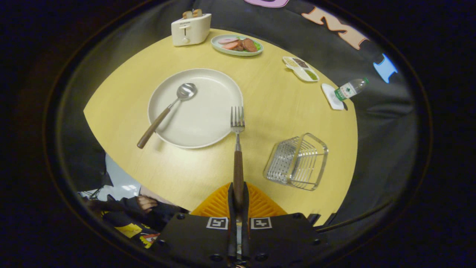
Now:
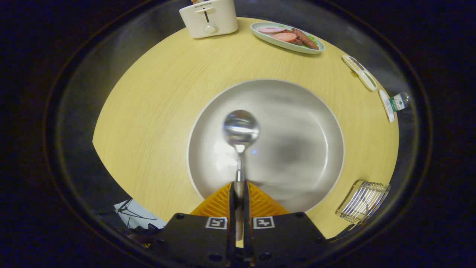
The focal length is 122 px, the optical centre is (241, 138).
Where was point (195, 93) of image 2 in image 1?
[163, 79]
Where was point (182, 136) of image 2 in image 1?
[149, 99]
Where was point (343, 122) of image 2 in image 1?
[255, 96]
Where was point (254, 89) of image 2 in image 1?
[191, 76]
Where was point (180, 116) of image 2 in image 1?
[151, 90]
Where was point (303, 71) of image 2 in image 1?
[232, 68]
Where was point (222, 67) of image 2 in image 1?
[181, 66]
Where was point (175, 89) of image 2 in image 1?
[153, 76]
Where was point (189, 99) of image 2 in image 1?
[159, 82]
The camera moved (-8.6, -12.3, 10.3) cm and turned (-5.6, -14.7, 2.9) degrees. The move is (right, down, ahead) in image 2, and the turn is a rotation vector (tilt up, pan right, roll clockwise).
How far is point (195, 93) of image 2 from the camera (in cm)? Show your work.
Match in image 1: (163, 79)
Lens distortion: too large to triangulate
Estimated depth ≈ 17.4 cm
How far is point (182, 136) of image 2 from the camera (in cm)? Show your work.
Match in image 1: (149, 99)
Lens distortion: too large to triangulate
Estimated depth ≈ 16.5 cm
